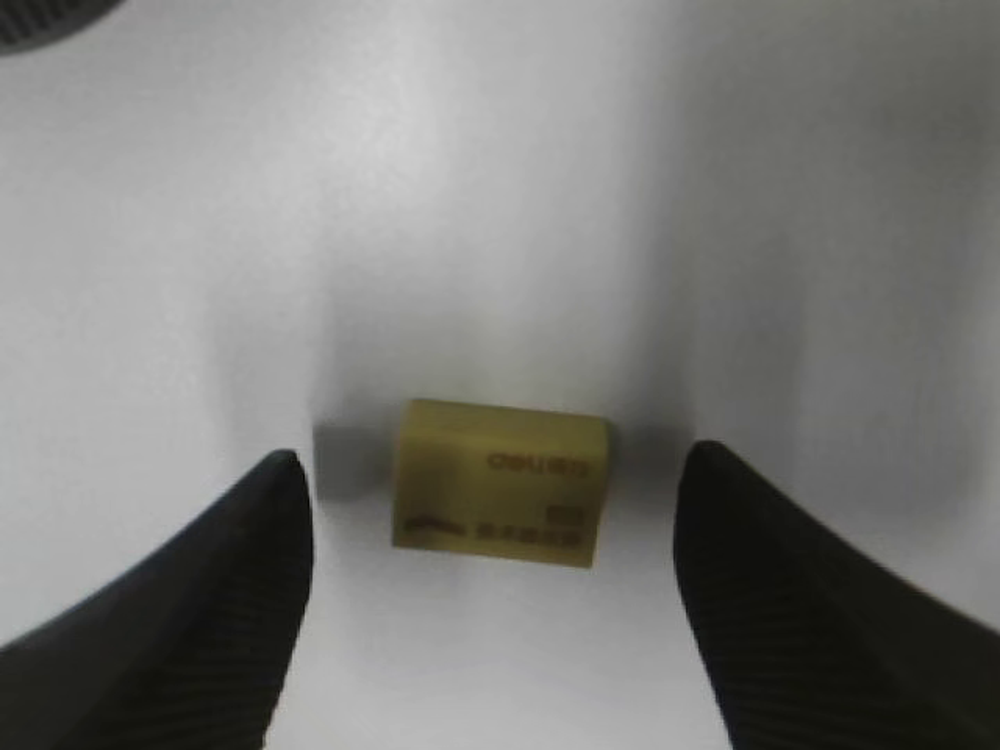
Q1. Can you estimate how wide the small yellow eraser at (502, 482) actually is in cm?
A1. 3.2 centimetres

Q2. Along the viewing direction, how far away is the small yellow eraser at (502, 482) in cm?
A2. 11.4 centimetres

